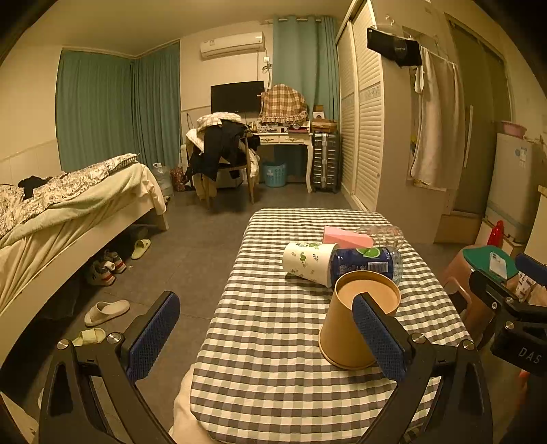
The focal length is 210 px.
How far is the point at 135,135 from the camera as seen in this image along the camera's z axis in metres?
2.76

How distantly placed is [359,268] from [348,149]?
2171 mm

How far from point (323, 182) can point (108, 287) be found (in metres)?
2.31

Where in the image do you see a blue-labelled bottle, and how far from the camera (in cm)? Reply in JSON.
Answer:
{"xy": [366, 263], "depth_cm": 27.4}

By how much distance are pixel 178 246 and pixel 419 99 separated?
196.0 centimetres

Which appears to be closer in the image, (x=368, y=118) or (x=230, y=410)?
(x=230, y=410)

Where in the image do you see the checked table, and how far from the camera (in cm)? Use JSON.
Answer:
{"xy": [274, 342], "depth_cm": 23.6}

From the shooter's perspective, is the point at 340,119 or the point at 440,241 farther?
the point at 340,119

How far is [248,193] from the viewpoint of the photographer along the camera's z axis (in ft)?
8.02

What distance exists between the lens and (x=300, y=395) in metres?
0.17

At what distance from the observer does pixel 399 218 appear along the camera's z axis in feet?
4.15

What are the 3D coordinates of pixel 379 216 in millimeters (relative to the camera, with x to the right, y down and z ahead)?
(342, -52, 561)

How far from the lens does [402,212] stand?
1241mm

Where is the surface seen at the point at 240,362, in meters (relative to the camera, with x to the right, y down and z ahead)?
(-0.028, 0.149, 0.210)

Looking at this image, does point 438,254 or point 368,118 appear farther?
point 368,118

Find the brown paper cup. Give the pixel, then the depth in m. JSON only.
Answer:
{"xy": [344, 330], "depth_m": 0.180}

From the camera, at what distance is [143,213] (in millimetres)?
1363

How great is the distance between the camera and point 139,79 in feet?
7.52

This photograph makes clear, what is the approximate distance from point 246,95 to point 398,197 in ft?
7.29

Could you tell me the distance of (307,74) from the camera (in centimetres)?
206.4
